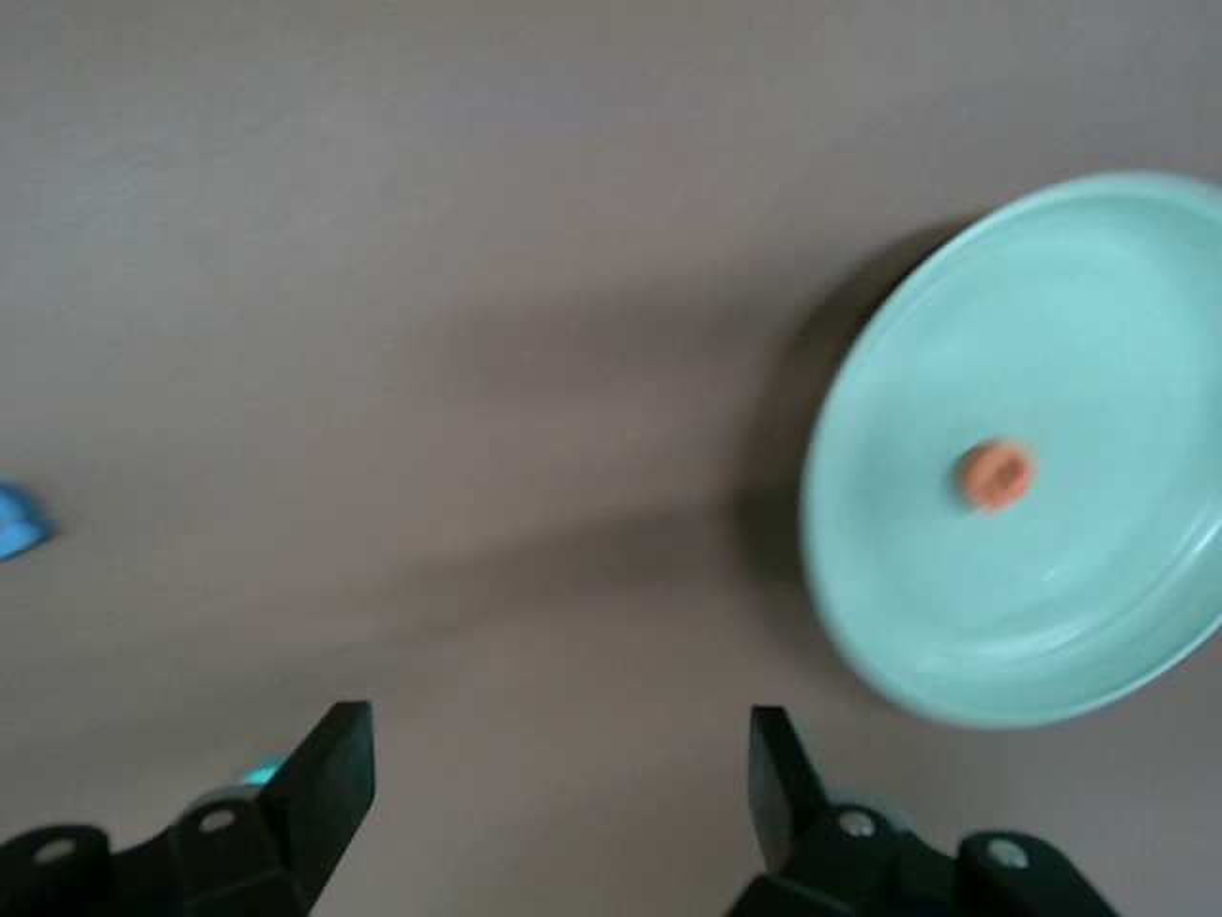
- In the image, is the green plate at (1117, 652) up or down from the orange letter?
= down
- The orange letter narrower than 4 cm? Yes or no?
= yes
